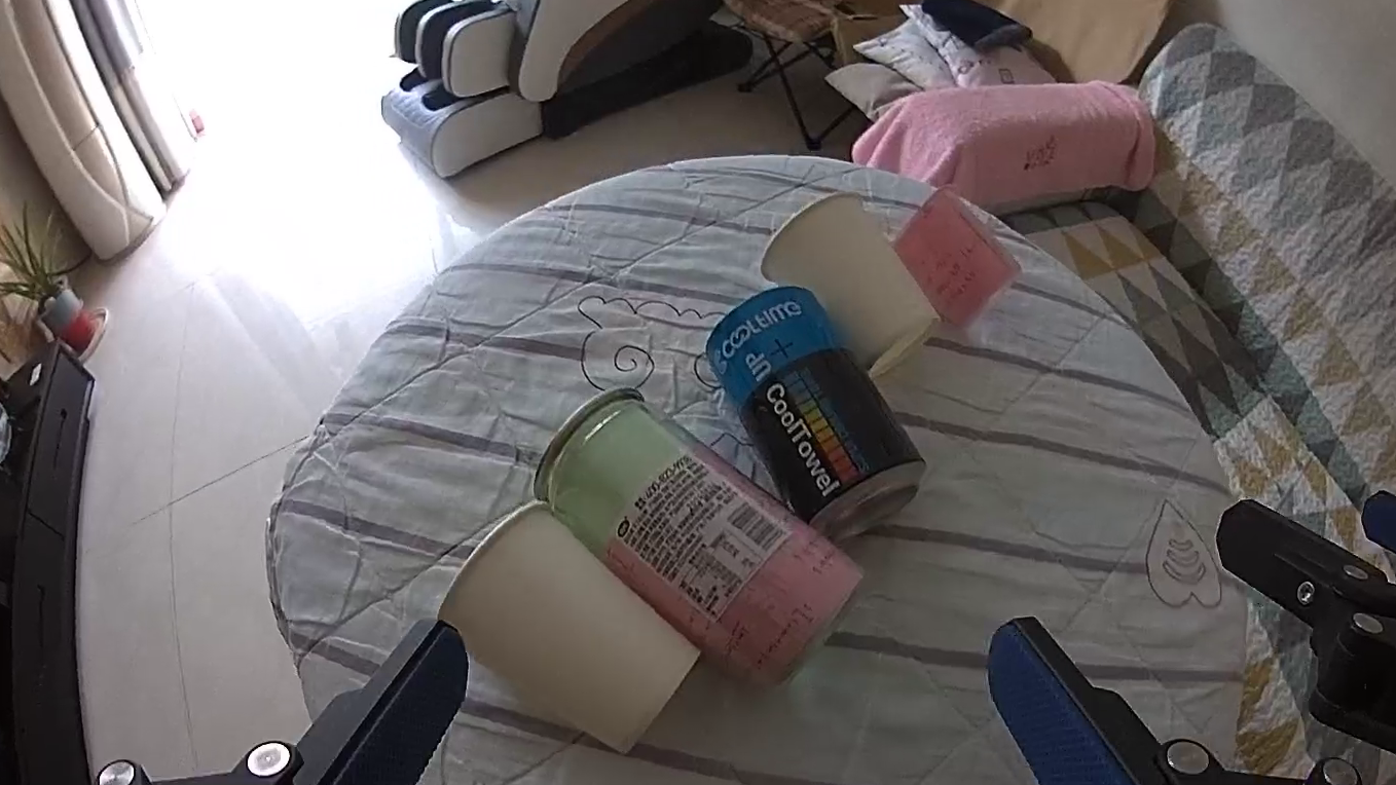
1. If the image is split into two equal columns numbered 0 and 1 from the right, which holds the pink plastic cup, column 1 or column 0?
column 0
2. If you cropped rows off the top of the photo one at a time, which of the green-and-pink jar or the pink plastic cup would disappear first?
the pink plastic cup
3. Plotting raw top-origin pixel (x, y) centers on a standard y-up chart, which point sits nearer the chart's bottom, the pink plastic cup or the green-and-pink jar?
the pink plastic cup
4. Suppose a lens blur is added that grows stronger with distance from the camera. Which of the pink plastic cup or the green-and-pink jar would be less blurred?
the green-and-pink jar
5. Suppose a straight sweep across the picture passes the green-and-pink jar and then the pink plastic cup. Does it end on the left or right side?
right
